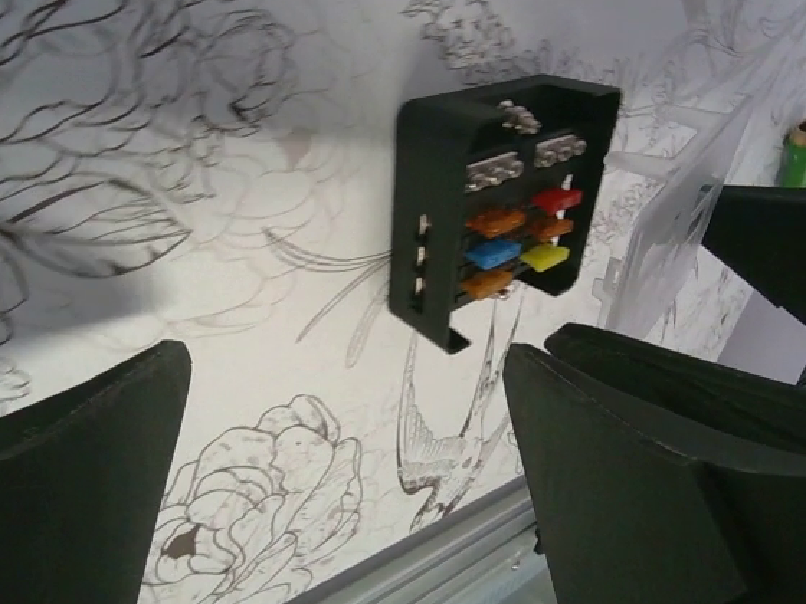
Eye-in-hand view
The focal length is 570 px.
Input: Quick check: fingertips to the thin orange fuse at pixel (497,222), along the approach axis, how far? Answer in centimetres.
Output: 6.0 centimetres ahead.
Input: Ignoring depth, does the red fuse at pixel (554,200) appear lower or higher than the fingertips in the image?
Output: The red fuse at pixel (554,200) is higher in the image.
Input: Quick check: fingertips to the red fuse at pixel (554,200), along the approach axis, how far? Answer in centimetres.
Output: 7.7 centimetres ahead.
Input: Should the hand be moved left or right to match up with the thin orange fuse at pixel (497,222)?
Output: I'd say right.
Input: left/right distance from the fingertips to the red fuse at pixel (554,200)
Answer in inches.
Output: Estimate: 3.2 inches to the right.
